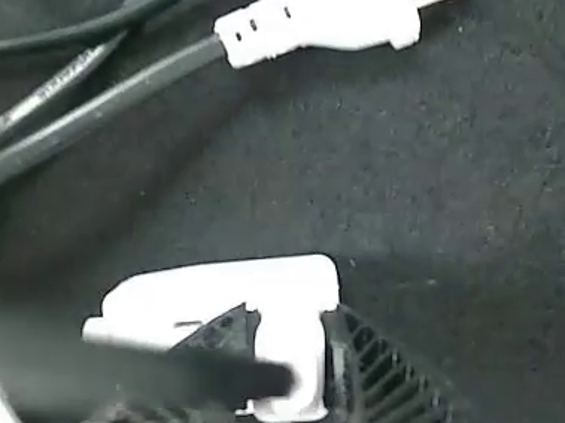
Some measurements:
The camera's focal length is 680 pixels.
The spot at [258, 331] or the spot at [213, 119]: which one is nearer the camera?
the spot at [258, 331]
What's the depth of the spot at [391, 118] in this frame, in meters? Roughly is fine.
0.14 m
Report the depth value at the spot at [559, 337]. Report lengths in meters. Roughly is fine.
0.14 m
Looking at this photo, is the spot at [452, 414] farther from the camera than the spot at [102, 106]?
no
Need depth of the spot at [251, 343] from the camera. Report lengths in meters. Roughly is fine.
0.12 m
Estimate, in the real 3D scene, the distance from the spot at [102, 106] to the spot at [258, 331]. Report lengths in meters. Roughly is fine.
0.05 m
